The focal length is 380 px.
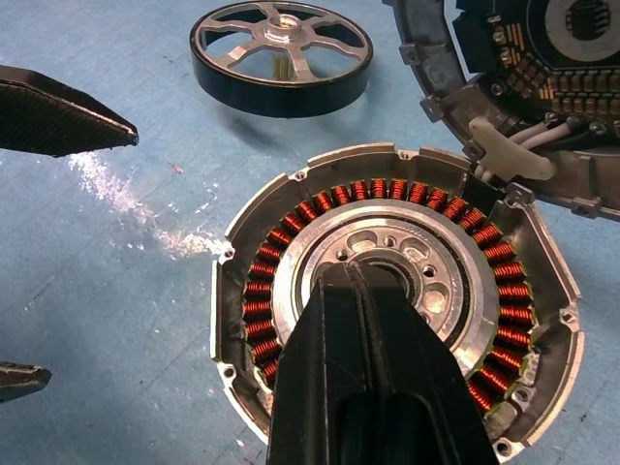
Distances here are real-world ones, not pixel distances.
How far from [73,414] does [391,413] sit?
12.7cm

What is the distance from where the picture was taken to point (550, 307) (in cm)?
9.7

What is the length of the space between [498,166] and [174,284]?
0.12 meters

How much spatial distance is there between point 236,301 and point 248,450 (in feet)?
0.16

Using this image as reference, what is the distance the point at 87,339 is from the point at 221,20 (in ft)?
0.55

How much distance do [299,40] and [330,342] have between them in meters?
0.16

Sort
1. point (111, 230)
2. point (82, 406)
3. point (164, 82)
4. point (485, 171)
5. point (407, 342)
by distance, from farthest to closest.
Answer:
point (164, 82)
point (111, 230)
point (82, 406)
point (485, 171)
point (407, 342)

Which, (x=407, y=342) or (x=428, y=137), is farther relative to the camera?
(x=428, y=137)

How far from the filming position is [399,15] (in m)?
0.10

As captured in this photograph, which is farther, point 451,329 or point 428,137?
point 428,137

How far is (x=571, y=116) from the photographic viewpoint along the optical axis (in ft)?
0.28

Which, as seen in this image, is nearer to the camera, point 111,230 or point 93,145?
point 93,145

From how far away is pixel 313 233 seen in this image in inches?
4.78

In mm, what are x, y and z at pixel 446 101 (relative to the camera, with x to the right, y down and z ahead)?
(39, -37, 108)

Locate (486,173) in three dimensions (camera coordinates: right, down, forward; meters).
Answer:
(0.053, -0.018, 0.112)

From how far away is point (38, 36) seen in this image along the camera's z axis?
27.2 centimetres

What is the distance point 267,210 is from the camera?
12.8cm

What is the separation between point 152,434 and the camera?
12.6cm

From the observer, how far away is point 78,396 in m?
0.14

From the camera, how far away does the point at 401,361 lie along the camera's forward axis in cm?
6.2

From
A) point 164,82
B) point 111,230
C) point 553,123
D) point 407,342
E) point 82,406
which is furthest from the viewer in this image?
point 164,82

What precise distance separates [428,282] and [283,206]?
0.05 metres

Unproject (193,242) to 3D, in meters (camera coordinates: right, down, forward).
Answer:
(-0.049, 0.004, 0.164)
